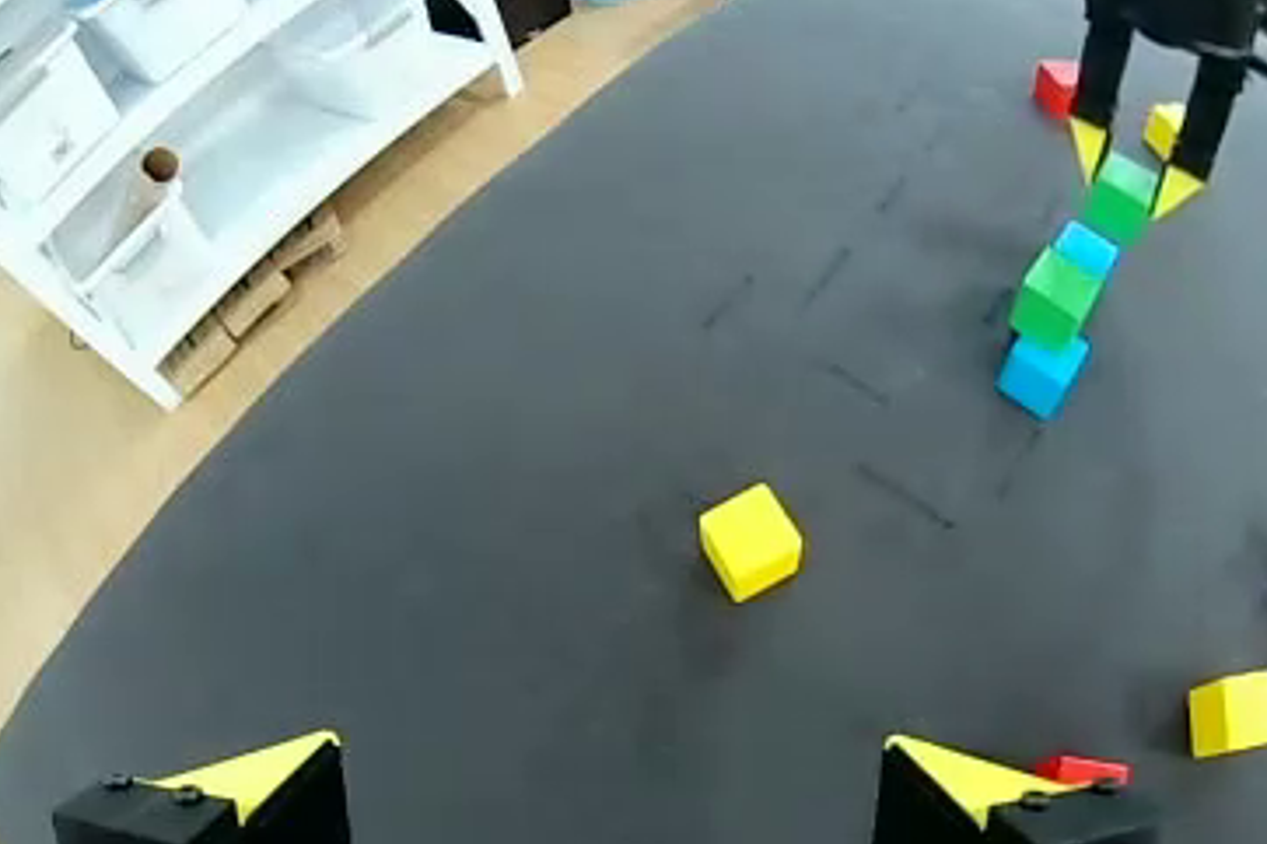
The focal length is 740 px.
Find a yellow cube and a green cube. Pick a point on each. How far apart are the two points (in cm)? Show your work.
Yellow cube: pixel (750, 534), depth ≈ 27.7 cm
Green cube: pixel (1051, 306), depth ≈ 26.4 cm
Gap in the image plane ≈ 16.2 cm
Depth gap = 27.7 − 26.4 = 1.3 cm
Straight-line distance = √(gap in the image plane² + depth gap²) = √(16.2² + 1.3²) = 16.3 cm
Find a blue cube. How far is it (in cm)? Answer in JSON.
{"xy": [1037, 376], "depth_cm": 28.6}
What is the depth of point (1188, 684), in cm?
23.6
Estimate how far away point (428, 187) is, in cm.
157.1
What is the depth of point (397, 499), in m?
0.349
